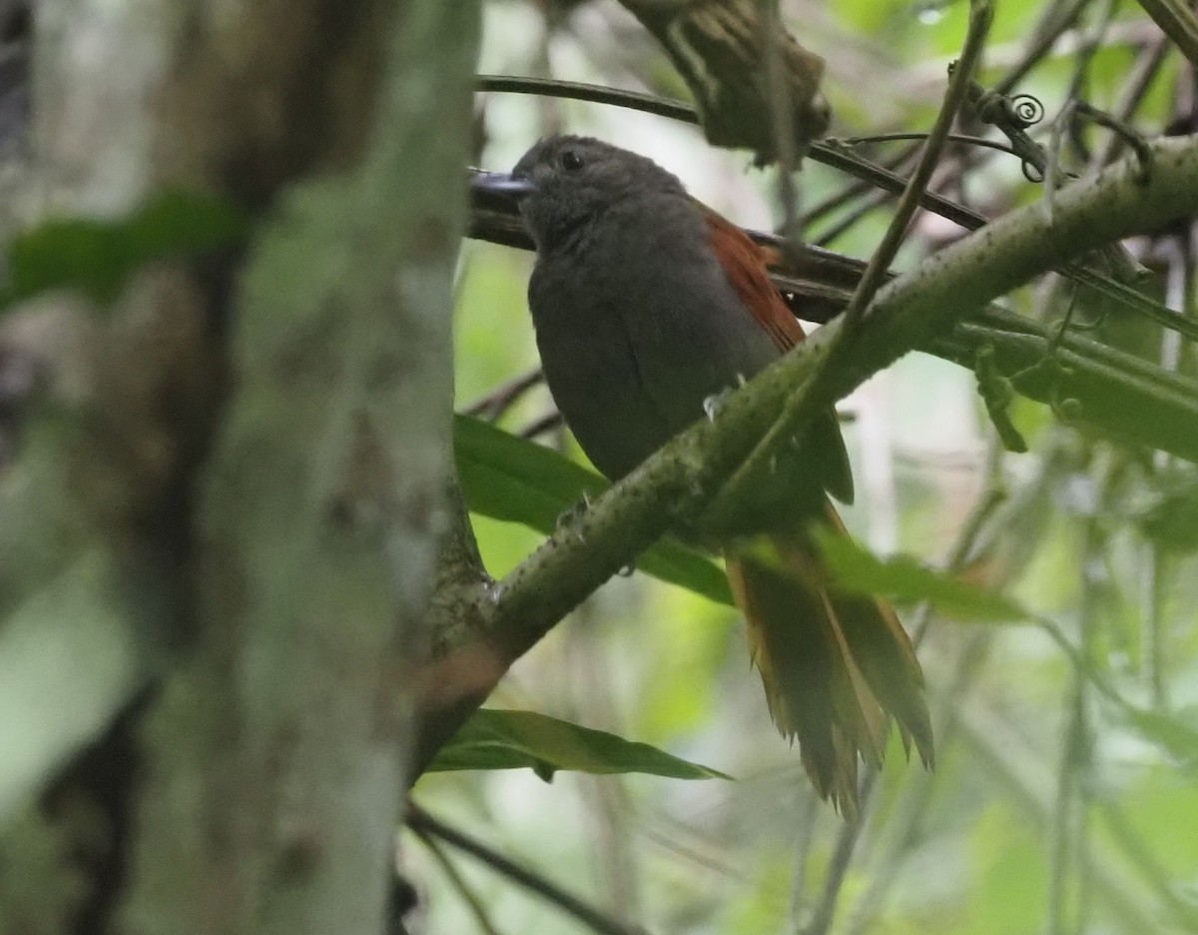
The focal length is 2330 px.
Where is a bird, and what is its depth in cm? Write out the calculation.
Pixel: (658, 376)
Endpoints: (557, 136), (883, 754)
Size in the image = √((883 - 557)² + (754 - 136)²) = 699 px
Actual size ≈ 19.1 cm
Distance from the camera = focal length · actual size / size in the image = 2330 · 19.1 / 699 = 63.7 cm
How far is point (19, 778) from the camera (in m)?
0.315
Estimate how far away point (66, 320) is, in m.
0.322
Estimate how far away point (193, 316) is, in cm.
32.5
